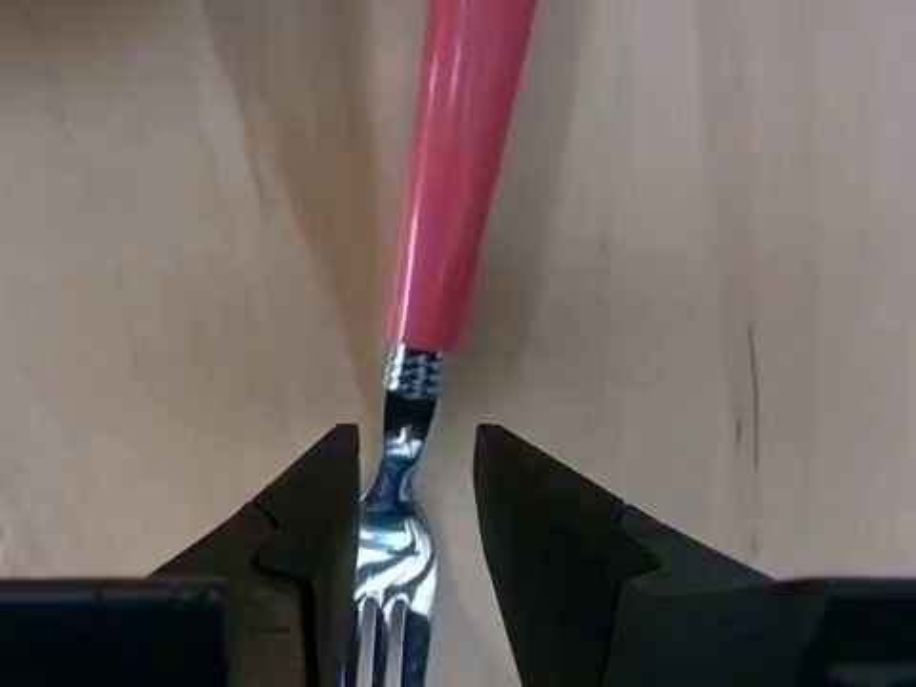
Where is the fork located at [457, 182] left-right relative to the gripper fingers, and how far? Answer in a sentence.
It comes to 0.4 centimeters right.
How much farther forward along the gripper's axis is the fork located at [457, 182] than the fingertips? Tell me briefly.
Roughly 0.9 centimeters ahead of the tips.
